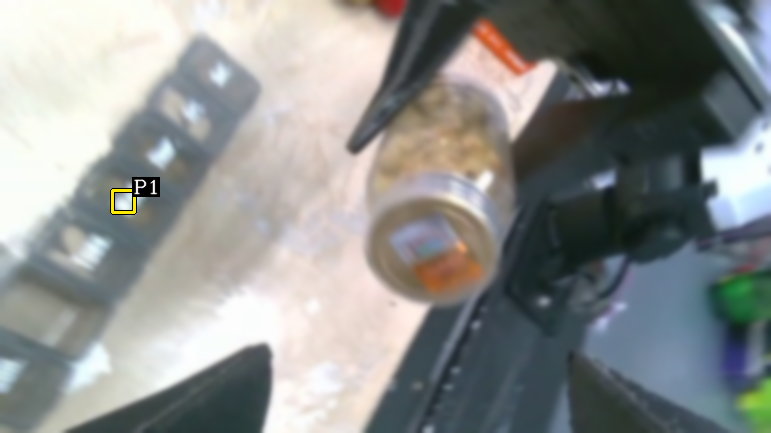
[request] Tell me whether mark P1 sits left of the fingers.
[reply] Yes
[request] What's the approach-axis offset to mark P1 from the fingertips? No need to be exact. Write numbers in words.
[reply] Four inches
